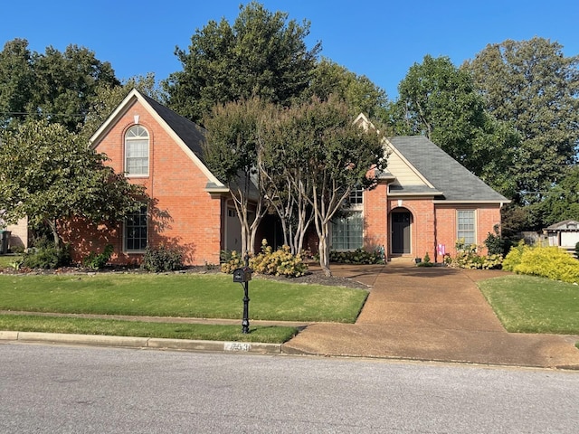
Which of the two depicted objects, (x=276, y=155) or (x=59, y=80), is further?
(x=59, y=80)

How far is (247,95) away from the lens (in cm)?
3678

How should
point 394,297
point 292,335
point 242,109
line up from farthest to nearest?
1. point 242,109
2. point 394,297
3. point 292,335

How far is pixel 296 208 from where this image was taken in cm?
2081

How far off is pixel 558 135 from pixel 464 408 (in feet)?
156

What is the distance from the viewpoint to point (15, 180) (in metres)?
17.2

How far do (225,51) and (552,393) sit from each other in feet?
123

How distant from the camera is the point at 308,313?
444 inches

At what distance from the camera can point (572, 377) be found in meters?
7.13

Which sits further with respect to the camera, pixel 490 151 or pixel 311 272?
pixel 490 151

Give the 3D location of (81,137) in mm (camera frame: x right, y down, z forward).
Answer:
(-7814, -2979, 18641)

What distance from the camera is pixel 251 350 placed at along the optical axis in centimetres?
873

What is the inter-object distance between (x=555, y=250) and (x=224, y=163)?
12.1 m

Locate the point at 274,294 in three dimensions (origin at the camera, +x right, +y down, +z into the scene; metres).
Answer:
(-0.40, 2.07, 13.27)

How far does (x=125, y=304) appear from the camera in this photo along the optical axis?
41.2ft

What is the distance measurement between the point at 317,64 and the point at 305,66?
4780 millimetres

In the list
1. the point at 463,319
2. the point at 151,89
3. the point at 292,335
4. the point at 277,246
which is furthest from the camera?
the point at 151,89

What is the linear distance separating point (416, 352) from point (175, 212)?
43.8 ft

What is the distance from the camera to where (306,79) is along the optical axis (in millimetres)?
40281

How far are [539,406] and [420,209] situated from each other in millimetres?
18921

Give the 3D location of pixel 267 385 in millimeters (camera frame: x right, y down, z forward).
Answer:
(-281, 2140, 6281)

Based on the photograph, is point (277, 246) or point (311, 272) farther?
point (277, 246)

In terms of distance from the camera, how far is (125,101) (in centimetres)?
2016
